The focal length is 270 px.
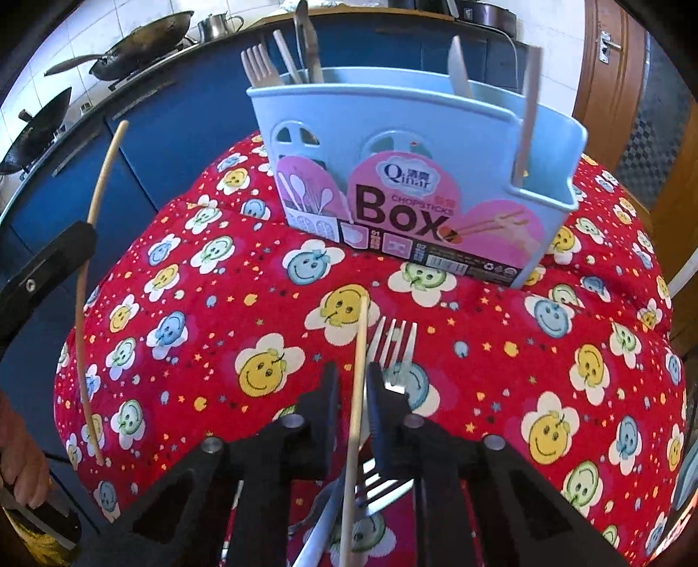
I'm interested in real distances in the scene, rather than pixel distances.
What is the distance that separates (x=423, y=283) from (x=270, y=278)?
0.10 meters

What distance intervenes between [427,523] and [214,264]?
0.20 m

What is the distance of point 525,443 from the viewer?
0.10 metres

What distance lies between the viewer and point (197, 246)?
202 millimetres

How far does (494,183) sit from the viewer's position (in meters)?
0.10

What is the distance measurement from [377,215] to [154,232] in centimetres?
24.1

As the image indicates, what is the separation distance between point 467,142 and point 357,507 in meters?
0.17

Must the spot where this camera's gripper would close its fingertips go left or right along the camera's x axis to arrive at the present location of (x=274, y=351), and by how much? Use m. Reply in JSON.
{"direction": "left", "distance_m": 0.043}

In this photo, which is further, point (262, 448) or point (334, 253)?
point (334, 253)

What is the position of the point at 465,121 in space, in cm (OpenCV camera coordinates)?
(4.7, -7.4, 8.3)

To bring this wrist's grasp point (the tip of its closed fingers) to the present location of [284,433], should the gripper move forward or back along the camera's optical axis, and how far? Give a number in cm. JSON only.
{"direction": "back", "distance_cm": 5.8}

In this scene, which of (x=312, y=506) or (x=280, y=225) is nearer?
(x=312, y=506)

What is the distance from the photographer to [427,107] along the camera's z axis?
8.5 centimetres

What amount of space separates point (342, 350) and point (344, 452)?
5.3 cm

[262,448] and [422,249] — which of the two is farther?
[422,249]

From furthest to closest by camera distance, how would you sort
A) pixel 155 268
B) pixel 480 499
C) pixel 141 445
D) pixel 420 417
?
pixel 155 268 → pixel 141 445 → pixel 420 417 → pixel 480 499

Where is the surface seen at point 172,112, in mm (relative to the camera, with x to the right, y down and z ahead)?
(-377, -405, 365)

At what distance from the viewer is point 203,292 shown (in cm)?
17.3

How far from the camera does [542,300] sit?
0.14 metres

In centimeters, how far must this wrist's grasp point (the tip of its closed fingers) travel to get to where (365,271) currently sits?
6.8

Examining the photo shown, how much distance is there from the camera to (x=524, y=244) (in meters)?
0.12

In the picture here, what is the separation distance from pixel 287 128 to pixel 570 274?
0.773 ft

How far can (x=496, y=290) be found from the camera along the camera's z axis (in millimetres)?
149

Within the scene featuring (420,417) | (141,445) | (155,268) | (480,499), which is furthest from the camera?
(155,268)

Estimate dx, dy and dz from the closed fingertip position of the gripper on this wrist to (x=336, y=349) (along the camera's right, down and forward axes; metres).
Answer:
(-0.008, -0.012, 0.013)

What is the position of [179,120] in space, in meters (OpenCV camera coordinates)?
(-0.370, -0.396, 0.388)

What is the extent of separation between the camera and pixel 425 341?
0.14 meters
